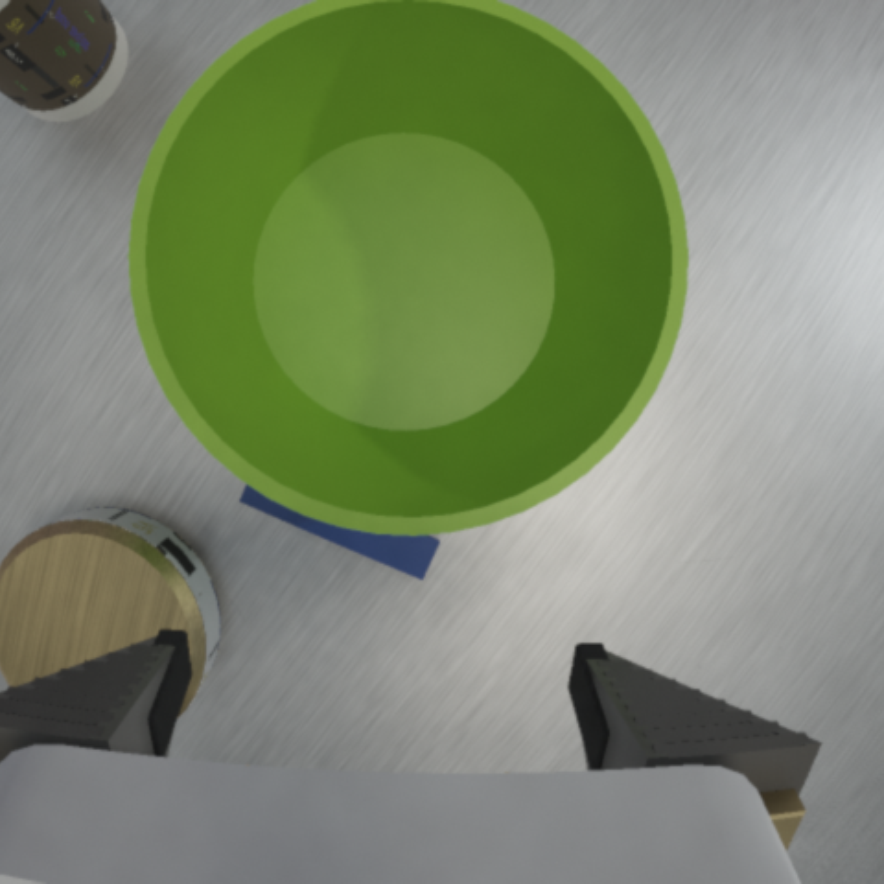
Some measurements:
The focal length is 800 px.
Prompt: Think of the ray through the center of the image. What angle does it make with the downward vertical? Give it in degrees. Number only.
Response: 6

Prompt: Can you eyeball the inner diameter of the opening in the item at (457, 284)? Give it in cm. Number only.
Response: 14.4

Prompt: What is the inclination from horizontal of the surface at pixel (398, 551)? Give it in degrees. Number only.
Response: 0

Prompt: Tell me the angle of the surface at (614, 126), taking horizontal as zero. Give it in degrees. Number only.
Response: 84

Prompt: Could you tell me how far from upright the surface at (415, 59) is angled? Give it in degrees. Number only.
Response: 14

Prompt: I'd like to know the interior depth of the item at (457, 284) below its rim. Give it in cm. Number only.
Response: 7.3

